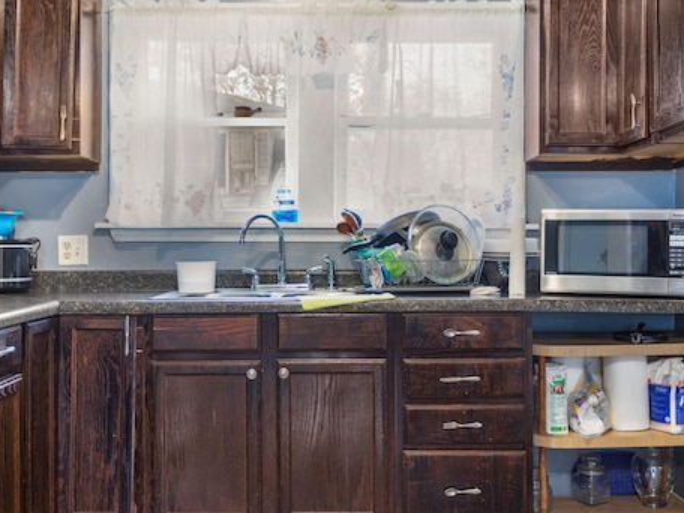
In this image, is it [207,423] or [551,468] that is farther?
[551,468]

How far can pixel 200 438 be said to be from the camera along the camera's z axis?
222 cm

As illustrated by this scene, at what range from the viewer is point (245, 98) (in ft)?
9.11

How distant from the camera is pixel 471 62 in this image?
109 inches

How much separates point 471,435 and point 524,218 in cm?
79

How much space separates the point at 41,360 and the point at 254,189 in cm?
103

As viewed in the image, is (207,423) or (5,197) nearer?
(207,423)

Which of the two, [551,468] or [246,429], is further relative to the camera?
[551,468]

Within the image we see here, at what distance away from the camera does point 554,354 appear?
2.34m

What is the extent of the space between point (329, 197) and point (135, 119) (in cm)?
78

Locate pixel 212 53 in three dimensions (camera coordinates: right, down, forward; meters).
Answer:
(-0.49, -0.77, 2.74)

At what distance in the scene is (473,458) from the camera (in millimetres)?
2234

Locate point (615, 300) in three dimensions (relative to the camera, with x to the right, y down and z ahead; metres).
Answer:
(0.85, 0.14, 2.31)

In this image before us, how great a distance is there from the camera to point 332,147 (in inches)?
109

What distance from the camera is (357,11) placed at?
2743mm

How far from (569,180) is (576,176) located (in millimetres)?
32

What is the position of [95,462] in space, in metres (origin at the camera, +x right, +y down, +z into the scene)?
(-0.74, 0.62, 2.22)

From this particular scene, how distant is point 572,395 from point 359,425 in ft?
2.45

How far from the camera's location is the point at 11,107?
98.8 inches

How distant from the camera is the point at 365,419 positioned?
88.0 inches

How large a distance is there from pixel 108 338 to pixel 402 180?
1.21 metres
